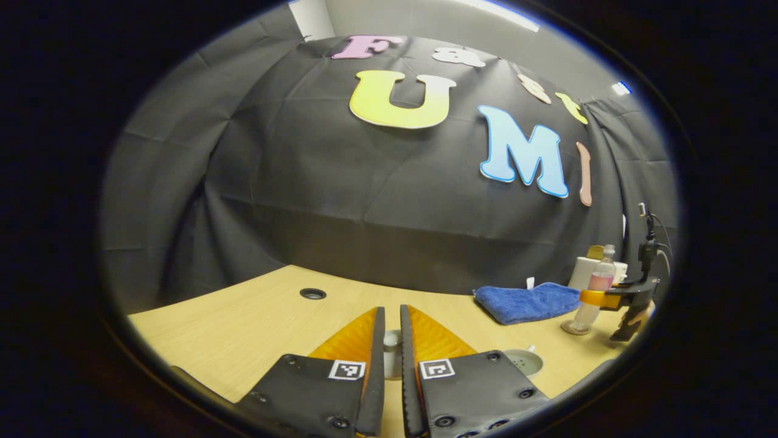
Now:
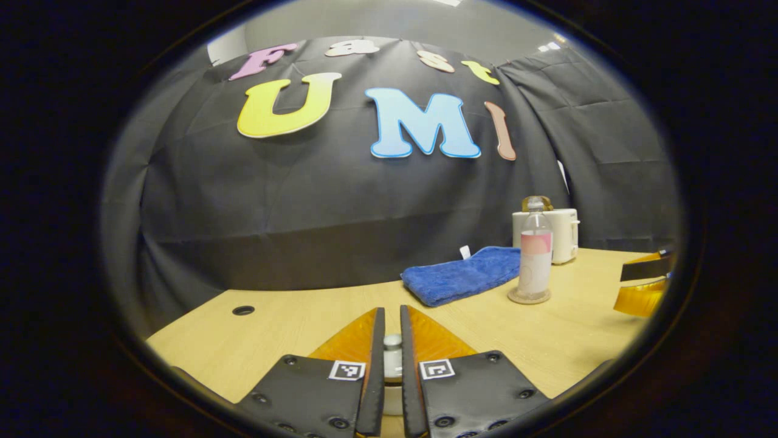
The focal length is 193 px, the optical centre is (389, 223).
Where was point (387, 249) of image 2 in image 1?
[470, 264]
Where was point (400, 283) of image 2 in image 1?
[471, 298]
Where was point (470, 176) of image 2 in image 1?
[554, 214]
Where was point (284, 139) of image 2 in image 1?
[400, 132]
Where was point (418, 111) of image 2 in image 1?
[523, 139]
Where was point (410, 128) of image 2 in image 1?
[516, 154]
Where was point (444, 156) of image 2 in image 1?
[539, 190]
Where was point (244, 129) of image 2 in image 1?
[357, 110]
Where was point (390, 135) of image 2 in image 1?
[498, 158]
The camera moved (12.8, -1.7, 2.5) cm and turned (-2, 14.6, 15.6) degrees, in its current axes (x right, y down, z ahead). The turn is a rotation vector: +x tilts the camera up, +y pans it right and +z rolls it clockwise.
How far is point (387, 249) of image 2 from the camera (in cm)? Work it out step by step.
In image 1: (470, 264)
Lens distortion: too large to triangulate
Depth ≈ 53.1 cm
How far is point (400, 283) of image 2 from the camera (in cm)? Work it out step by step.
In image 1: (471, 298)
Lens distortion: too large to triangulate
Depth ≈ 52.1 cm
